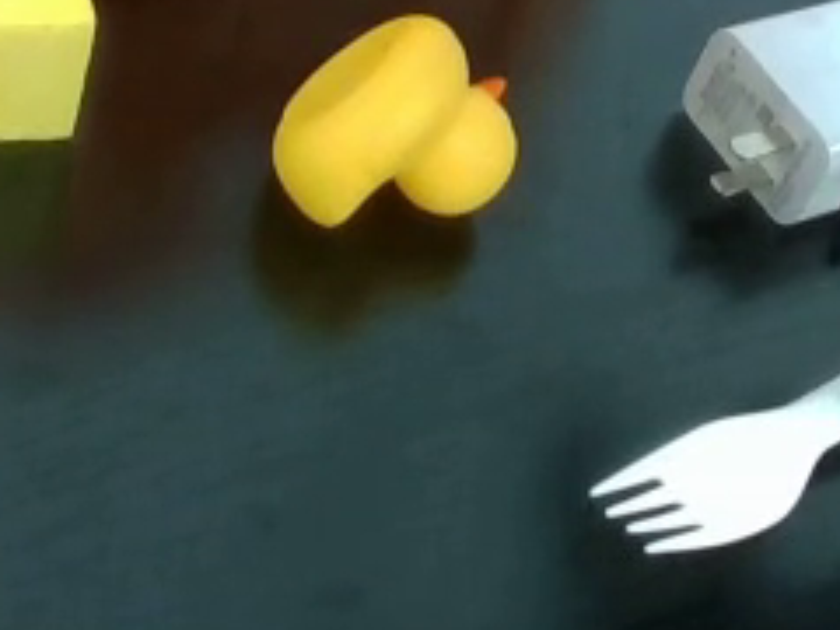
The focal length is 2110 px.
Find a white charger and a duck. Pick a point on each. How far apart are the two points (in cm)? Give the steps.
White charger: at (785, 106), depth: about 50.0 cm
Duck: at (390, 120), depth: about 46.2 cm
Offset in the image plane: about 9.5 cm
Depth offset = 50.0 - 46.2 = 3.8 cm
Straight-line distance = sqrt(offset in the image plane^2 + depth offset^2) = sqrt(9.5^2 + 3.8^2) = 10.2 cm
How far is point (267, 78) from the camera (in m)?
0.507
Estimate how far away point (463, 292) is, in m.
0.476
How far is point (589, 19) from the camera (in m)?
0.548
